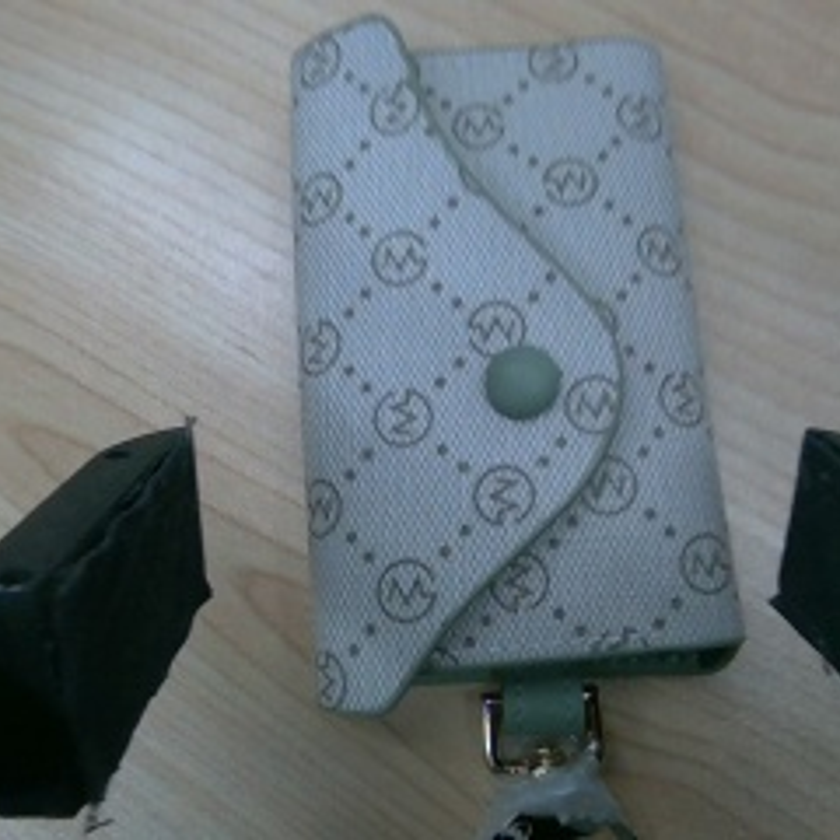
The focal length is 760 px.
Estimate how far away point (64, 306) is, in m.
0.14
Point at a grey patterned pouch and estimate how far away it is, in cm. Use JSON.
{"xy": [516, 516], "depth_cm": 10.5}
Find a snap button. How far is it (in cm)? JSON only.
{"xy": [523, 376], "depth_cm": 10.9}
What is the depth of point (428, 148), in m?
0.12
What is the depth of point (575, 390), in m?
0.11
